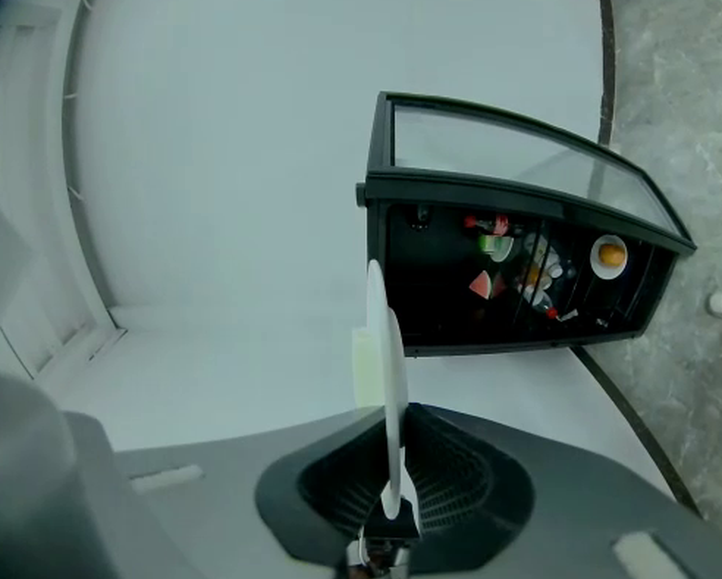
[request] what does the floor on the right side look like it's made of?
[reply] Concrete or stone-look tile
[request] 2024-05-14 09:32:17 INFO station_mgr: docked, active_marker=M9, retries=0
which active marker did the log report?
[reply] M9
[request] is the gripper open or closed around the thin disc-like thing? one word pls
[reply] Closed
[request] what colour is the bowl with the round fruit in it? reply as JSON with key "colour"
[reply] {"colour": "white"}
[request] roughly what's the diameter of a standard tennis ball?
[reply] About 6.7 cm
[request] From this vantage point, how far off is the red wedge at (482, 284)? In cm, please. Round it. Digits only.
[reply] 62
[request] Give me the range from the camera to the spot at pixel (303, 113). In cm, please. Round it. Digits only.
[reply] 61
